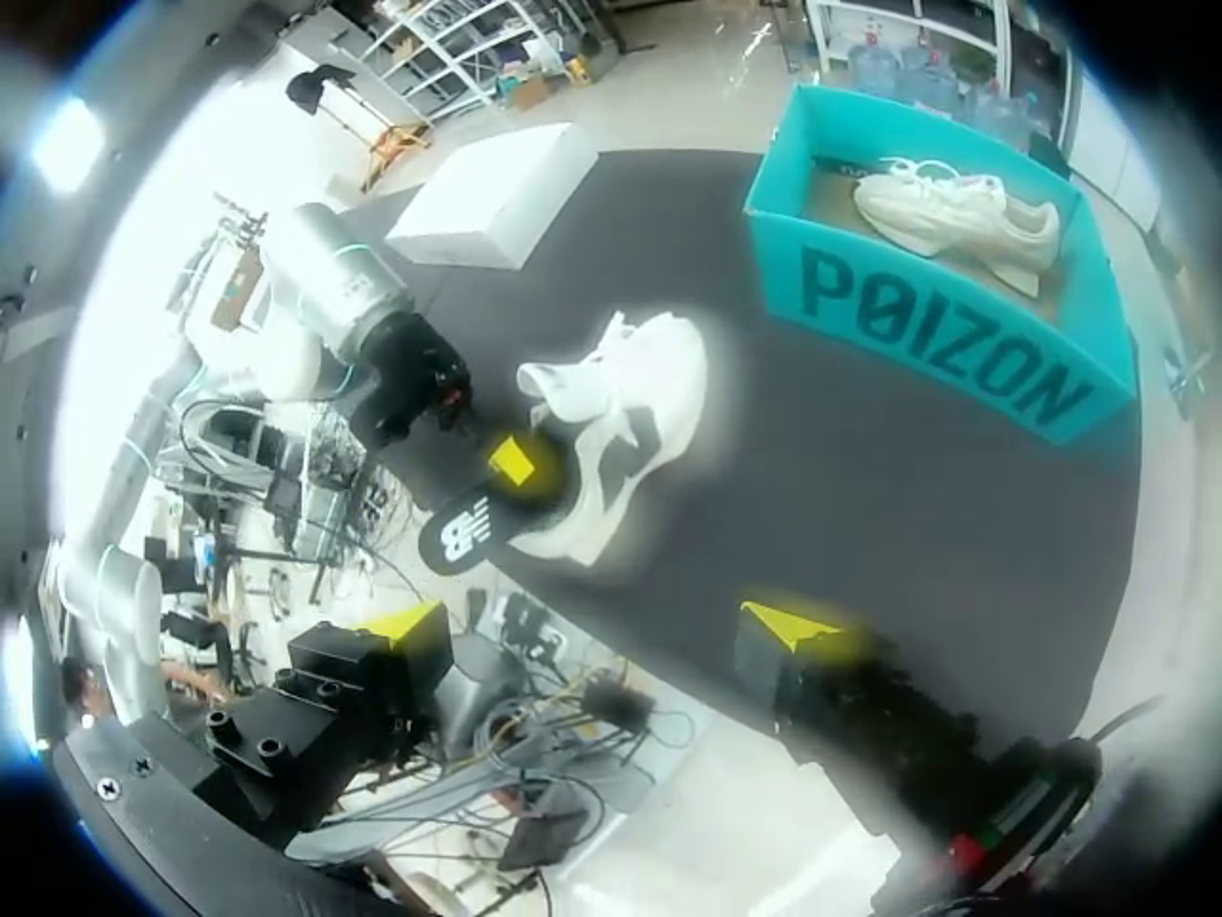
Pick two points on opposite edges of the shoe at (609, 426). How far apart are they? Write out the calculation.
Actual size ≈ 24.3 cm
Endpoints: (604, 550), (615, 313)
Size in pixels = √((615 - 604)² + (550 - 313)²) = 237 px
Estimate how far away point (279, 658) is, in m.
2.169
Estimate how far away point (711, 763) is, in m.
0.906
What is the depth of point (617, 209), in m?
0.537
